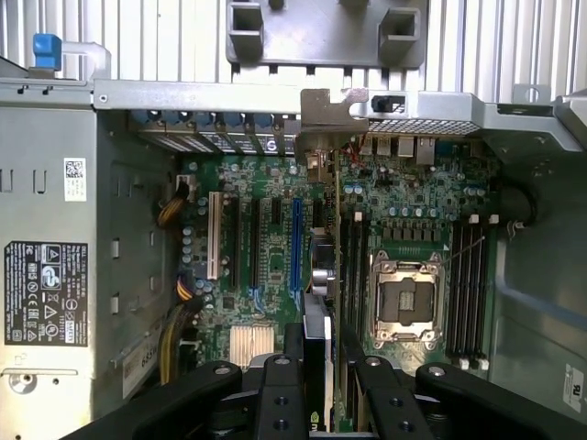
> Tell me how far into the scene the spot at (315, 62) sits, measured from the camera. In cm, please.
37.2 centimeters.
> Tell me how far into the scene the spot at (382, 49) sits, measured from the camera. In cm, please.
35.6 centimeters.
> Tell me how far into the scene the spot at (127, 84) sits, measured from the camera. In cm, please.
21.0 centimeters.
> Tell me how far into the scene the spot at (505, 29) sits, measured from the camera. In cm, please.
37.5 centimeters.
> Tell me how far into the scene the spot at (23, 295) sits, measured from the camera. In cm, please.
22.1 centimeters.
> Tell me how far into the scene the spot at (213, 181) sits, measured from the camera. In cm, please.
35.9 centimeters.
